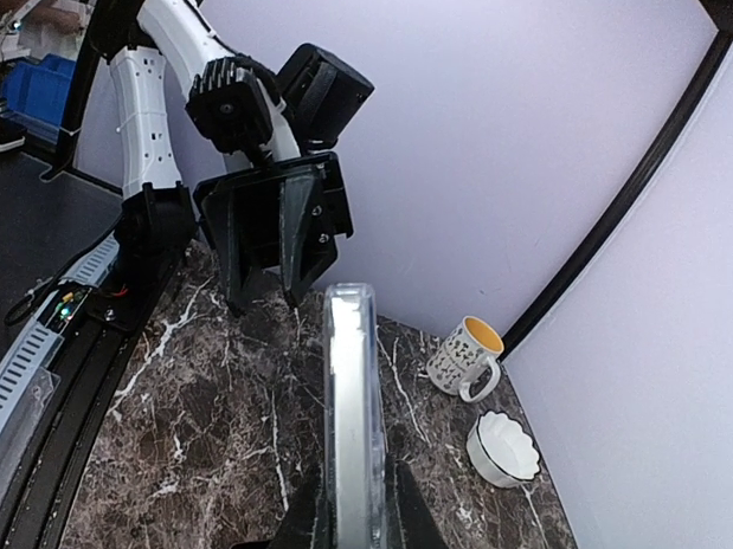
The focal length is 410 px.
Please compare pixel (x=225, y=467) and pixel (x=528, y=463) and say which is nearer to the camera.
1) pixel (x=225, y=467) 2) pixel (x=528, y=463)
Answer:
1
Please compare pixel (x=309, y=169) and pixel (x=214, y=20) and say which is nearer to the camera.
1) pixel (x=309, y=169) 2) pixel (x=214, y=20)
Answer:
1
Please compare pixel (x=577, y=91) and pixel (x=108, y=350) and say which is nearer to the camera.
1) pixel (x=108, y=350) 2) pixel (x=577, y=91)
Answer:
1
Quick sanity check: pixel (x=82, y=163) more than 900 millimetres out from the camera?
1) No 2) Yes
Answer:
1
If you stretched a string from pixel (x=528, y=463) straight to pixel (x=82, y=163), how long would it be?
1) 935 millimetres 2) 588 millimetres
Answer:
1
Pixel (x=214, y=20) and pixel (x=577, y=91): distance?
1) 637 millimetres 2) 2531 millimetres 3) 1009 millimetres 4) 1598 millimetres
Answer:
1
